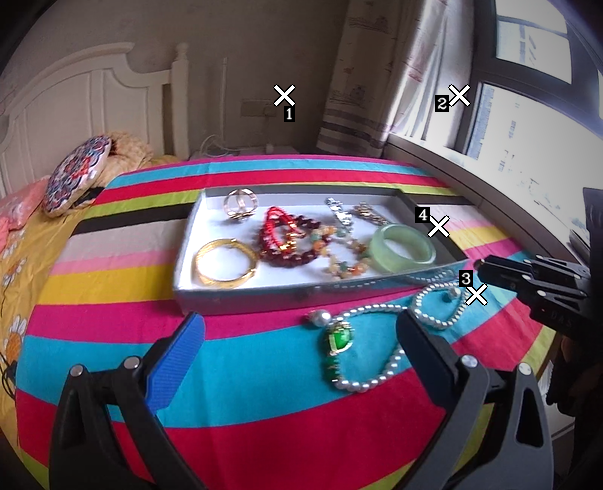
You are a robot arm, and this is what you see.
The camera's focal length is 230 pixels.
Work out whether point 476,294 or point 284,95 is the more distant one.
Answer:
point 284,95
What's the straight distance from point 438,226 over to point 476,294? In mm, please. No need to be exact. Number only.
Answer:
101
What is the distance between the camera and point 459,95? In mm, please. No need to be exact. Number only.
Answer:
657
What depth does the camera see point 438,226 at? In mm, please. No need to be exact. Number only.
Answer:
261
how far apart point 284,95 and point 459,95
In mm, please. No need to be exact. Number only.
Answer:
824
